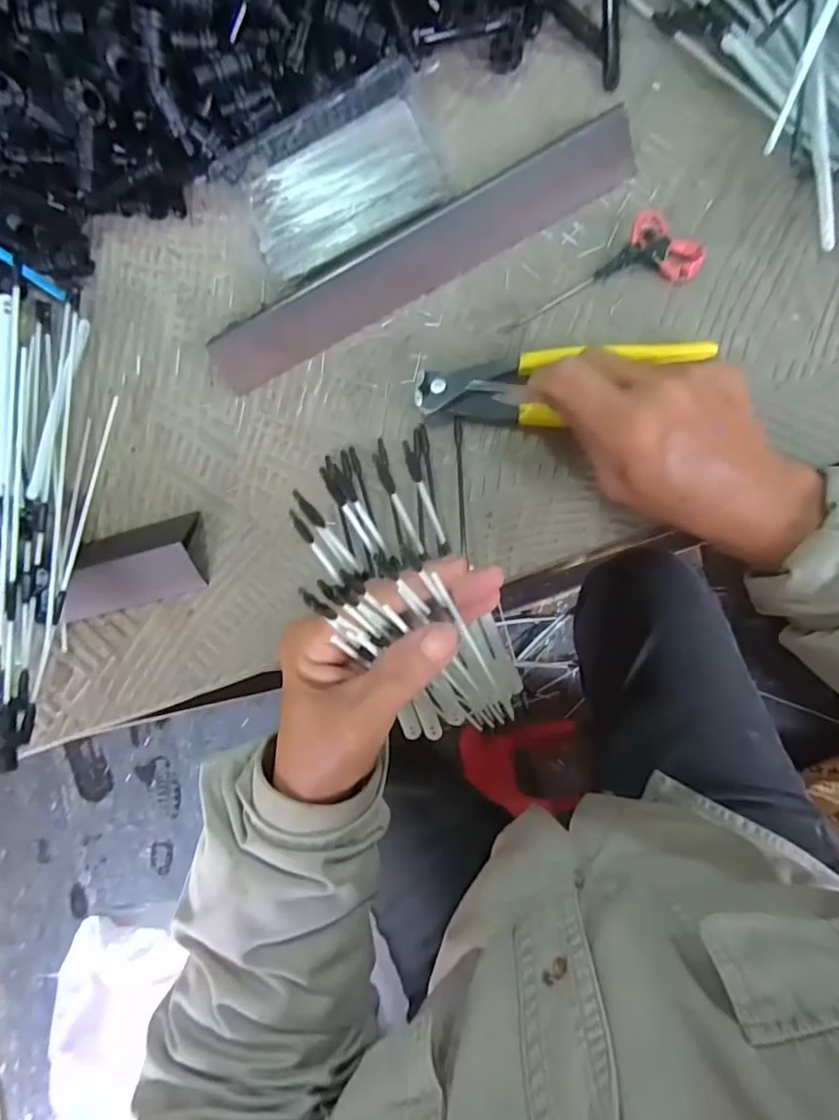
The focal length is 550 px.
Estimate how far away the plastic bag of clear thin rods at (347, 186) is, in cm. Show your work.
Endpoints: (217, 174), (410, 65)
Physical span: about 14.5 cm
Span in the image = sqrt((410 - 217)^2 + (174 - 65)^2) = 222 px
Depth = focal length * physical span / span in the image = 550 * 14.5 / 222 = 35.9 cm
